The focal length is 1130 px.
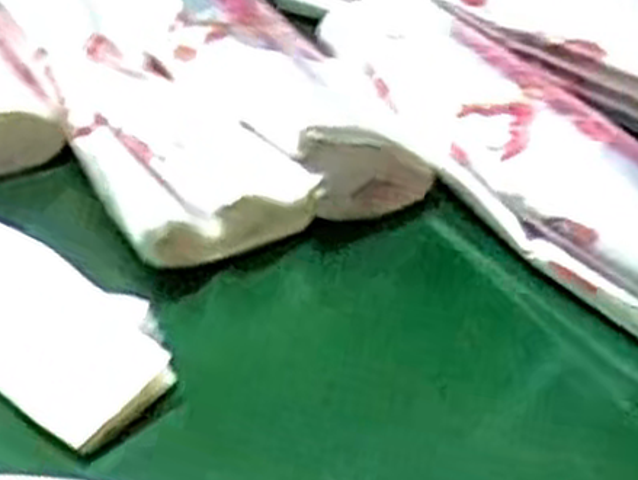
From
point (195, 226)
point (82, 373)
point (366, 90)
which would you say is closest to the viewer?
point (82, 373)

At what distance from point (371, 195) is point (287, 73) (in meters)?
0.092

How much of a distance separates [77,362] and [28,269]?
7.0 centimetres

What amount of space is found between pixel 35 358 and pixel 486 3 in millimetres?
351

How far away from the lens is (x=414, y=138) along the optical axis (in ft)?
1.987

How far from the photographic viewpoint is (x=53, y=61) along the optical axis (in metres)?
0.630

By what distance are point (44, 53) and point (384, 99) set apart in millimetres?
193

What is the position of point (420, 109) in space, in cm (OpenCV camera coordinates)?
(5.6, -7.2, 62.4)

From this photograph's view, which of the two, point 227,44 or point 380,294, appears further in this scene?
point 227,44

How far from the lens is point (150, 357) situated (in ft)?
1.600

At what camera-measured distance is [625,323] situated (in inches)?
20.22

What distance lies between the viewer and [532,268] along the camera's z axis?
0.551 metres

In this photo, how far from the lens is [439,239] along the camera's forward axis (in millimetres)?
593

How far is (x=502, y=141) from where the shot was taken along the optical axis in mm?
588

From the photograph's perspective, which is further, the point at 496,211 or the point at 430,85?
the point at 430,85

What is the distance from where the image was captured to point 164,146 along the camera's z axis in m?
0.584

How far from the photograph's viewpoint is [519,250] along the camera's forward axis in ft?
1.831

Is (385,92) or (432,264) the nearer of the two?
(432,264)

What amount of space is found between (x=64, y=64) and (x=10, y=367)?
19.5 cm

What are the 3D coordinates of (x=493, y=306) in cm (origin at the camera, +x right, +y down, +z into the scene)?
(8.8, 3.3, 56.3)

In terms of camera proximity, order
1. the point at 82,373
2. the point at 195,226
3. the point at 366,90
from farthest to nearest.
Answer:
the point at 366,90 > the point at 195,226 > the point at 82,373

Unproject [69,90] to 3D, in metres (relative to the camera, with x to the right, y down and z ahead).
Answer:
(-0.133, -0.079, 0.603)

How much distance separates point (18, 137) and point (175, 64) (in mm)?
101
